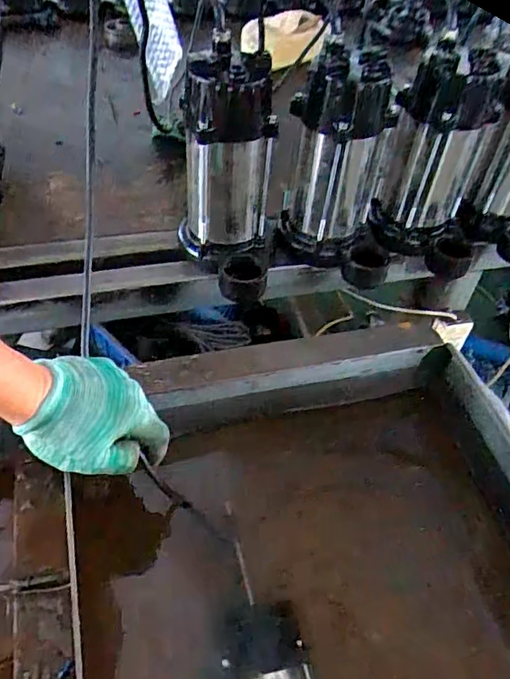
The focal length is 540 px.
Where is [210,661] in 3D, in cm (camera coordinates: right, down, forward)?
(-4.3, 30.8, 51.7)

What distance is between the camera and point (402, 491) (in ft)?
2.169

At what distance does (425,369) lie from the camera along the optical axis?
664 mm

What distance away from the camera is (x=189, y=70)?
1.745ft

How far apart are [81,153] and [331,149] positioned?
487 millimetres

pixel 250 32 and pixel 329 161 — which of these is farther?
pixel 250 32

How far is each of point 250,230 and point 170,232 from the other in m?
0.116

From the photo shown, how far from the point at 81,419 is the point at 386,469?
1.279 ft

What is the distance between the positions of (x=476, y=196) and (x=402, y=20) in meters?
0.934

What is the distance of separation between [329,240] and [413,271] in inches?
6.76

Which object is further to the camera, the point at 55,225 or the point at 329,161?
the point at 55,225

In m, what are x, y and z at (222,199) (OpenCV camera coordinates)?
(-0.038, -0.164, 0.631)

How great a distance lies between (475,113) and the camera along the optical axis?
2.017ft

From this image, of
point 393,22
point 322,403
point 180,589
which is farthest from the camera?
point 393,22

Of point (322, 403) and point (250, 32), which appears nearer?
point (322, 403)

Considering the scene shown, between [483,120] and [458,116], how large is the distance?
35 mm

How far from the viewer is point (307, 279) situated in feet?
2.385

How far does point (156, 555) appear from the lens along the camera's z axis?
0.568m

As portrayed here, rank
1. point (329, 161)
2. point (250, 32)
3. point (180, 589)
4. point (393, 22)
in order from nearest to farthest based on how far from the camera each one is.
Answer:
point (180, 589) < point (329, 161) < point (250, 32) < point (393, 22)

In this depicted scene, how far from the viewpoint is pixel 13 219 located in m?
0.770

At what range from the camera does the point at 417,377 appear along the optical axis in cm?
67.0

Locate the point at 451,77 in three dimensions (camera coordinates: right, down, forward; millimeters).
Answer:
(219, -292, 599)

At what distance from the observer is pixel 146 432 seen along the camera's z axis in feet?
1.583
